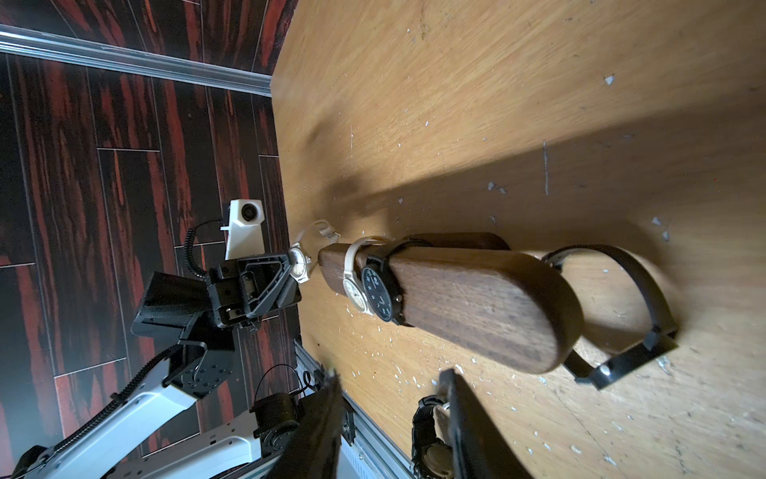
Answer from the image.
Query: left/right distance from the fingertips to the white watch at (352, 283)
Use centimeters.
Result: Left by 2.9 cm.
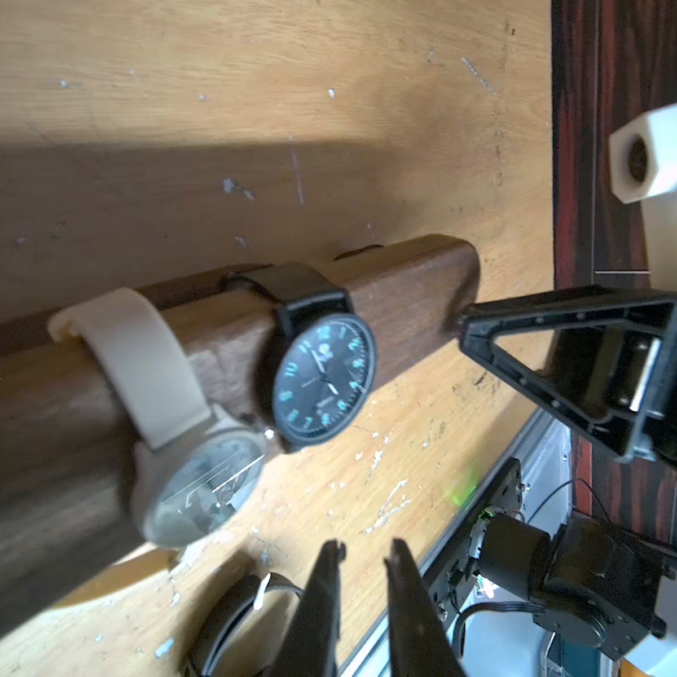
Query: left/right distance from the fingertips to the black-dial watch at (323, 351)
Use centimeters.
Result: Left by 0.9 cm.
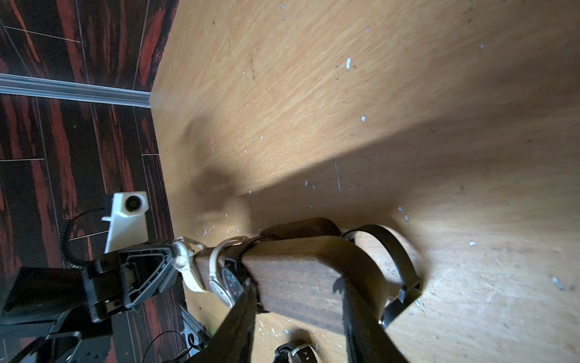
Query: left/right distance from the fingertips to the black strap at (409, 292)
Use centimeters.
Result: Right by 7.6 cm.
